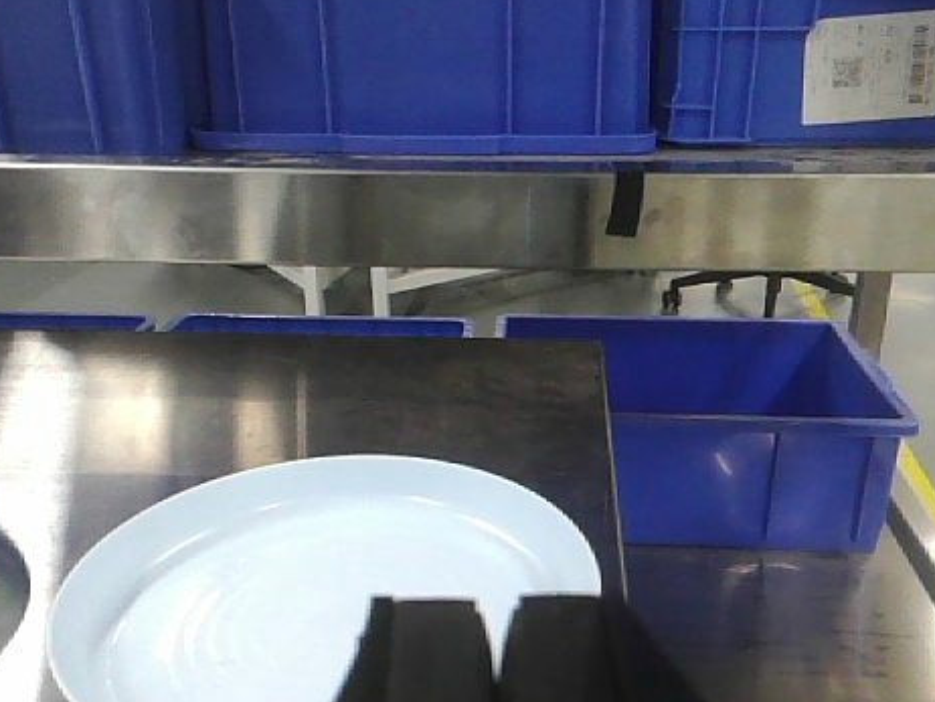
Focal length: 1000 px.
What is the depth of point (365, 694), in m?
0.097
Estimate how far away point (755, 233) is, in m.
0.579
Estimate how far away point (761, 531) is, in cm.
114.4
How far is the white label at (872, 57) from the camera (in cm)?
69.9
